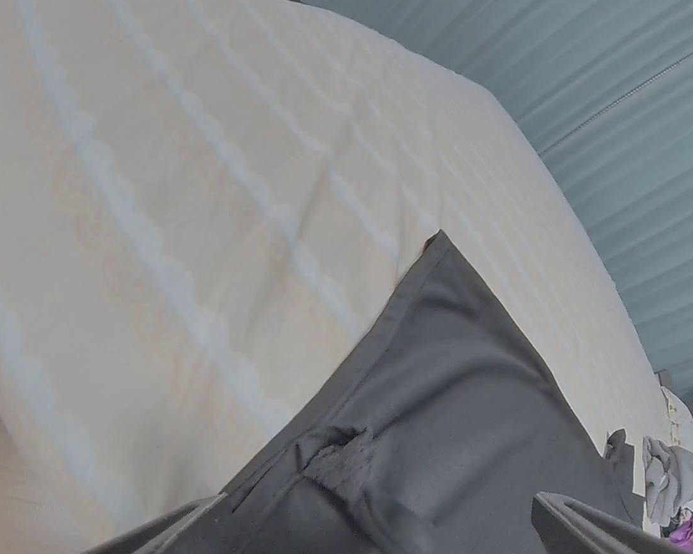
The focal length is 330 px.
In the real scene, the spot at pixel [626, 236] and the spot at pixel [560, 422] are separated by 1.460 m, point to point.
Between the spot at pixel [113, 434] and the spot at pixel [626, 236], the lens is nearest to the spot at pixel [113, 434].
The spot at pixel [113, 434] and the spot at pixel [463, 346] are 0.229 m apart.
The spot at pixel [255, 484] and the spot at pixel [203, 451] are 0.027 m apart.
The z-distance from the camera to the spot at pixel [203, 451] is 0.121 m.
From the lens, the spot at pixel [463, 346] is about 0.241 m away.
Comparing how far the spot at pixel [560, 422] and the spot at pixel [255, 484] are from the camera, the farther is the spot at pixel [560, 422].
